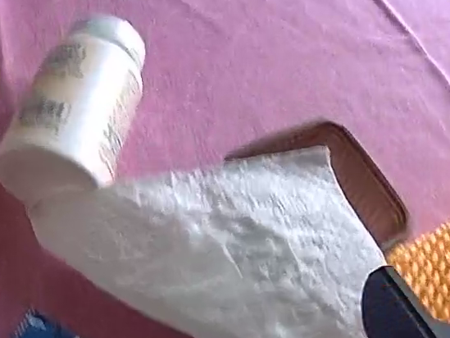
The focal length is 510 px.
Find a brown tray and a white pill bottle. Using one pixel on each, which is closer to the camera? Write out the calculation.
Brown tray: at (365, 185), depth ≈ 20.6 cm
White pill bottle: at (65, 138), depth ≈ 17.7 cm
Comparison: 17.7 < 20.6
Answer: white pill bottle
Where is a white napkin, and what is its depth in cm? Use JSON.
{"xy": [256, 256], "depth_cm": 17.4}
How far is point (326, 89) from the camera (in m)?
0.274
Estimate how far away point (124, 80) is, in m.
0.207
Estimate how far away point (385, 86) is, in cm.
28.2
